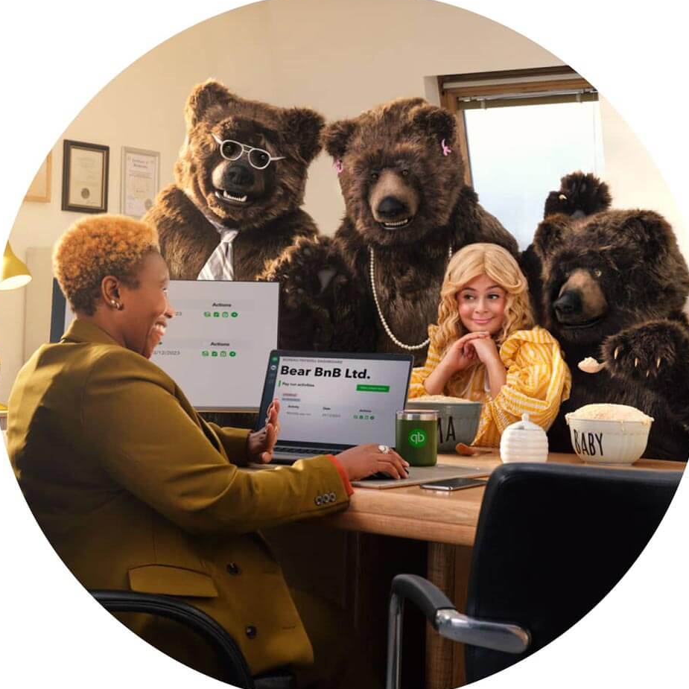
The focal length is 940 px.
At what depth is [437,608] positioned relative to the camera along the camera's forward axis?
1201 millimetres

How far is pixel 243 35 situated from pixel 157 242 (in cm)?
60

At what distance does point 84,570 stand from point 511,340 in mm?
1123

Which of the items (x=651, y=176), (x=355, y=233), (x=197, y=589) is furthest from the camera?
(x=355, y=233)

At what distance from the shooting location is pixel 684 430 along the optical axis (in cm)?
197

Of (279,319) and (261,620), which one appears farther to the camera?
(279,319)

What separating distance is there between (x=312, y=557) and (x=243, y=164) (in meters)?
1.04

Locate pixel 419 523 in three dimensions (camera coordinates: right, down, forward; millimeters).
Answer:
(116, 275, 1446)

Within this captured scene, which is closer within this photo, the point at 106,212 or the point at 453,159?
the point at 453,159

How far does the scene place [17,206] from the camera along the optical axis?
2.09 metres

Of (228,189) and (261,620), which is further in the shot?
(228,189)

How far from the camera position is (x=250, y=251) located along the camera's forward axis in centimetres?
249

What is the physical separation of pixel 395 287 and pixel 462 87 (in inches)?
19.9

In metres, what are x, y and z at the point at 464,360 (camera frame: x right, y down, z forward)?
(0.28, 0.04, 2.23)

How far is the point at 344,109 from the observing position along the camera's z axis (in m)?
2.40

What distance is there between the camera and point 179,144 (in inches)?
102

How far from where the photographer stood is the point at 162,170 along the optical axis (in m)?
2.61

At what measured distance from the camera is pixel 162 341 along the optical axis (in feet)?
7.84

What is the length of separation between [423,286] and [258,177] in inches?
21.8

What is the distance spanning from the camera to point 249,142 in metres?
2.51

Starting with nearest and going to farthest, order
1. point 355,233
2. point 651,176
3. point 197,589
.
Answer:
point 197,589, point 651,176, point 355,233

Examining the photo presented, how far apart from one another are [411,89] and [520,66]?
27 cm

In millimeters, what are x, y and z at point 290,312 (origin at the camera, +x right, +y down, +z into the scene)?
(-140, -83, 2431)
